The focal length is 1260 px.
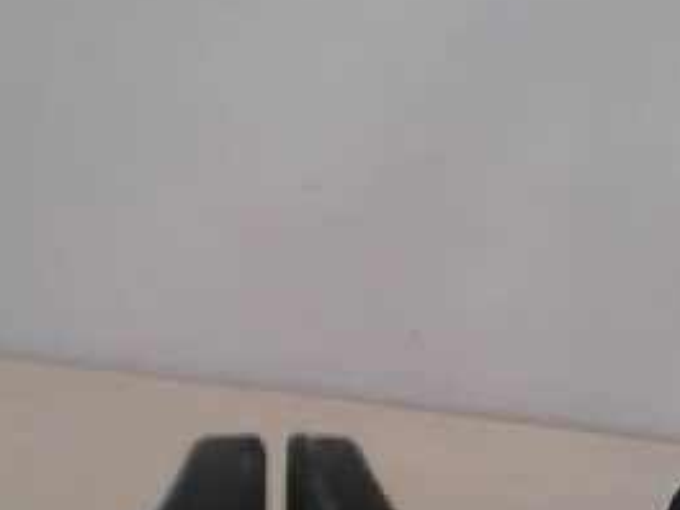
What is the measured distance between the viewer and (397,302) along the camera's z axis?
2.373 feet

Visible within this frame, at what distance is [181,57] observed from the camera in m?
0.644

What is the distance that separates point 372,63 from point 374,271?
121 mm

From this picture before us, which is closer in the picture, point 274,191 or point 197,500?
point 197,500

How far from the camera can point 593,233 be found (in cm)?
72.5

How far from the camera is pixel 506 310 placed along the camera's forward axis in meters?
0.737

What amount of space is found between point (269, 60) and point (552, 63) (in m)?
0.152

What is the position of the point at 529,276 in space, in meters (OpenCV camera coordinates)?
(0.108, 0.012, 0.730)

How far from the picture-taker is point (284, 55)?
653 millimetres

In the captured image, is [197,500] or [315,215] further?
[315,215]

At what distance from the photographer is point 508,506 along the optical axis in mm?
666

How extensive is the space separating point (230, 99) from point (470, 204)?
0.485 ft

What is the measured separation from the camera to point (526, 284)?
732 millimetres

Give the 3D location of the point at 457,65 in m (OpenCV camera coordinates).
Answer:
(0.062, -0.100, 0.671)

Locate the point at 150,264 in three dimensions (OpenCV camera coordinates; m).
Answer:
(-0.104, 0.005, 0.689)

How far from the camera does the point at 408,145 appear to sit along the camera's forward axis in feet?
2.248

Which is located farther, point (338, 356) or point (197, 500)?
point (338, 356)

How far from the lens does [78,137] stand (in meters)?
0.653

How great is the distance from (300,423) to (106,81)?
0.215 metres

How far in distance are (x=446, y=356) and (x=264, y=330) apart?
10.9 cm

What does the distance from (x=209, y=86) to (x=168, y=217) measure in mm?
77
